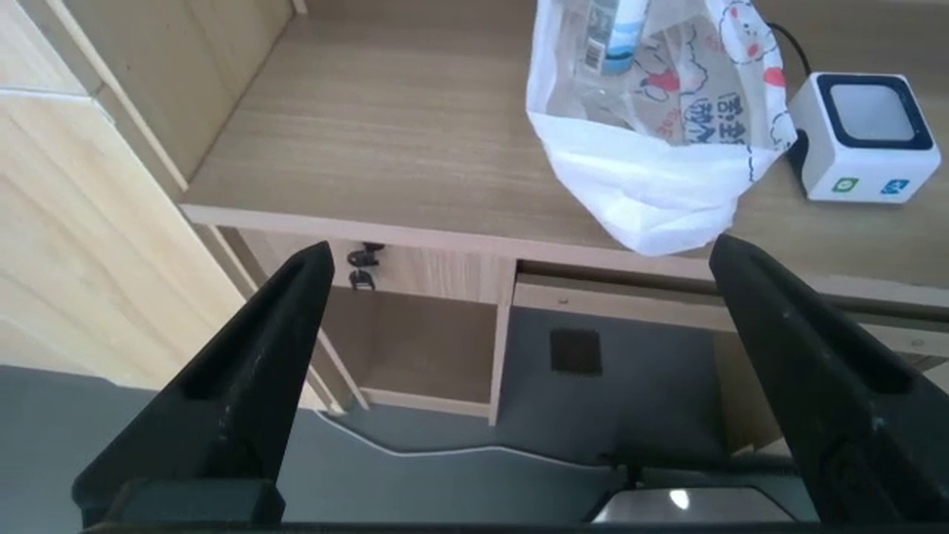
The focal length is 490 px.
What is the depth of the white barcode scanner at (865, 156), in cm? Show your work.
Actual span ≈ 12.1 cm
Edge pixels: (865, 74), (865, 202)
Span in pixels = 202 − 74 = 128 px
Distance from the camera = focal length × actual span ÷ span in pixels = 490 × 12.1 ÷ 128 = 46.3 cm
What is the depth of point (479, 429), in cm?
104.5
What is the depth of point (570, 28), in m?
0.485
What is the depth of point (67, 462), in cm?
100.3
